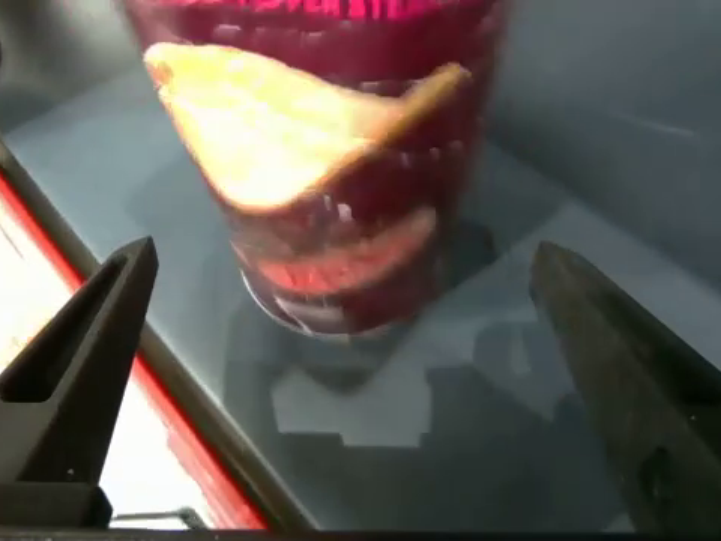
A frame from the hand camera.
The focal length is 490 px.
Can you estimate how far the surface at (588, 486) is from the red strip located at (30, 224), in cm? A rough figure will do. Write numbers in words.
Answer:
Twenty-one centimetres.
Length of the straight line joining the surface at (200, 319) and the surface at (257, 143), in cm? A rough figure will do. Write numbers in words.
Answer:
Ten centimetres.
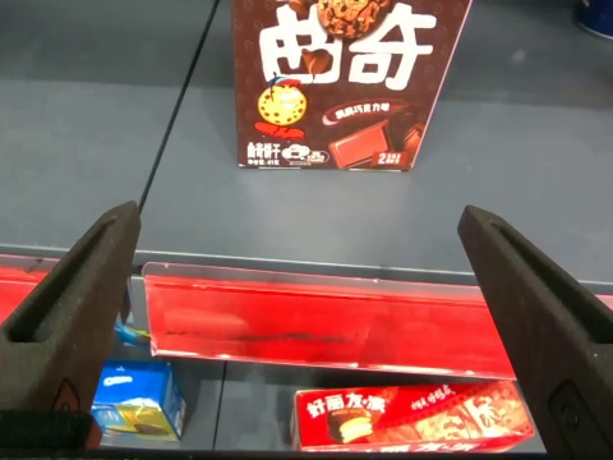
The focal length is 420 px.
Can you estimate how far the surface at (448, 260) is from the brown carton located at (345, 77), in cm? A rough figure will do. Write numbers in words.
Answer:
Nine centimetres.
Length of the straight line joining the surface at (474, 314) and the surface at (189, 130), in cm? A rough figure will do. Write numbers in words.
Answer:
Eighteen centimetres.
